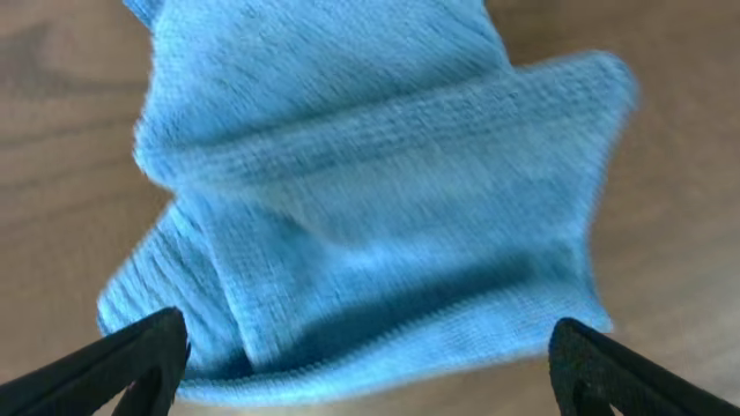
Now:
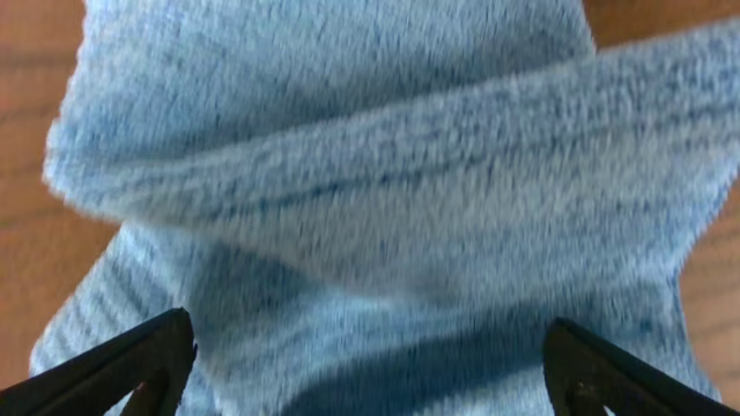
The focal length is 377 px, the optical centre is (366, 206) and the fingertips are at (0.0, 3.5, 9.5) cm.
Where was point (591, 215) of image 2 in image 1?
[511, 189]
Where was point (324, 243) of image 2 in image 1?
[322, 207]
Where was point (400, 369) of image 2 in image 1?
[380, 315]
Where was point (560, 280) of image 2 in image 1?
[496, 241]
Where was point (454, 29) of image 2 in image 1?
[408, 59]
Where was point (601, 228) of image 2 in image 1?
[521, 199]
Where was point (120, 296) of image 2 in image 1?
[167, 255]
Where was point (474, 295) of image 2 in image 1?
[434, 252]
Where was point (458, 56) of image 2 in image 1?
[410, 76]
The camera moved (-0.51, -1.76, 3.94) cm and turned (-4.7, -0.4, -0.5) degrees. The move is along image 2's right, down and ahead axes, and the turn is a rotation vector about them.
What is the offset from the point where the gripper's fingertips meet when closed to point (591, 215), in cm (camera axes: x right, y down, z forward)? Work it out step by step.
In image 1: (511, 189)
Lens distortion: small
Corrected for the turn = (511, 189) rotated by (4.7, 0.4, 0.5) degrees = (515, 159)
Parallax in x = 515 - 591 = -76 px
Pixels from centre = 515 - 366 = 149 px
Depth = (focal length * move right - pixels from centre * move ahead) / parallax = (377 * (-0.51) - 149 * 3.94) / (-76) = (-192.27 - 587.06) / (-76) = -779.33 / (-76) = 10.3 cm
Right of the camera = (x - centre x) * depth / focal length = (591 - 366) * 10.3 / 377 = 6.1 cm
Down from the camera = (y - centre y) * depth / focal length = (215 - 206) * 10.3 / 377 = 0.2 cm
Offset = (right, down, depth) - fingertips = (6.1, 0.2, 10.3) - (0.0, 3.5, 9.5) = (6.1, -3.3, 0.8) cm
Between the fingers? no
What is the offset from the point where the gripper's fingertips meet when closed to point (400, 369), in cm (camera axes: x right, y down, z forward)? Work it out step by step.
In image 1: (380, 315)
Lens distortion: small
Corrected for the turn = (380, 315) rotated by (4.7, 0.4, 0.5) degrees = (382, 282)
Parallax in y = 282 - 369 = -87 px
Pixels from centre = 282 - 206 = 76 px
Depth = (focal length * move down - pixels from centre * move ahead) / parallax = (377 * (-1.76) - 76 * 3.94) / (-87) = (-663.52 - 299.44) / (-87) = -962.96 / (-87) = 11.1 cm
Right of the camera = (x - centre x) * depth / focal length = (400 - 366) * 11.1 / 377 = 1.0 cm
Down from the camera = (y - centre y) * depth / focal length = (369 - 206) * 11.1 / 377 = 4.8 cm
Offset = (right, down, depth) - fingertips = (1.0, 4.8, 11.1) - (0.0, 3.5, 9.5) = (1.0, 1.3, 1.6) cm
Between the fingers? no
